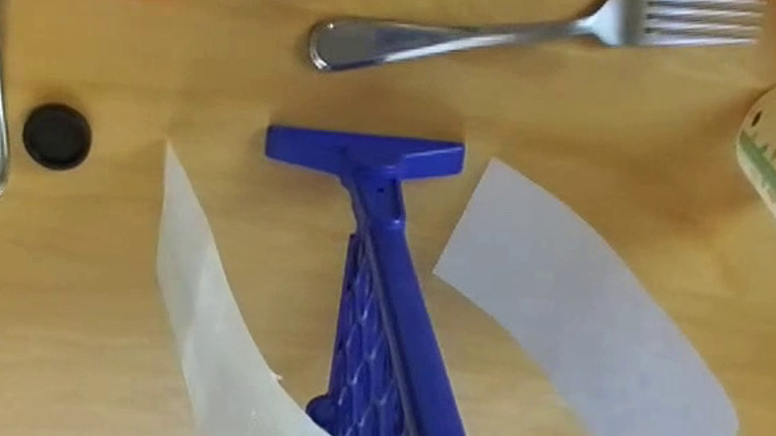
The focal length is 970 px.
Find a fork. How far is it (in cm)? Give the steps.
Pixel: (644, 17)
Edges: (310, 41), (761, 11)
Size in the image = √((761 - 310)² + (41 - 11)²) = 452 px
Physical size ≈ 21.6 cm
Depth = focal length · physical size / size in the image = 970 · 21.6 / 452 = 46.4 cm
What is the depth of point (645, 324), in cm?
42.5
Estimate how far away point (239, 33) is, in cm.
45.1
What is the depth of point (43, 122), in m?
0.46
